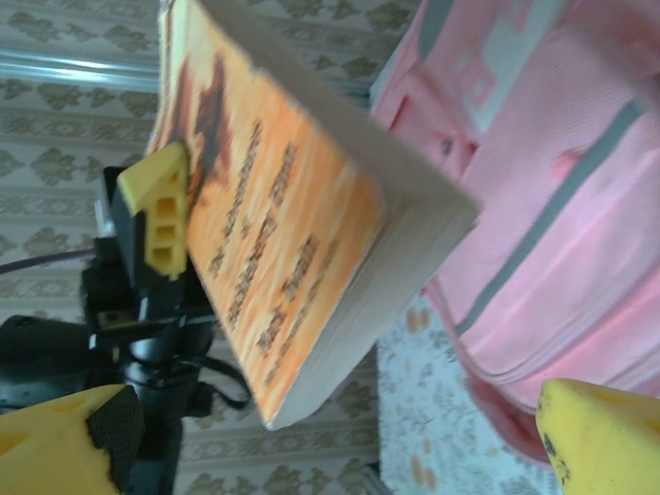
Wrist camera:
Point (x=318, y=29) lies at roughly 0.653 meters from the camera.
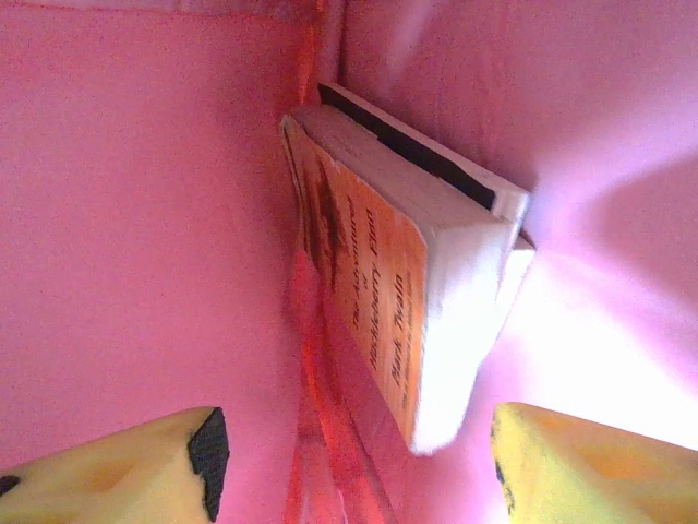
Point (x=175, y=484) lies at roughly 0.068 meters from the camera.
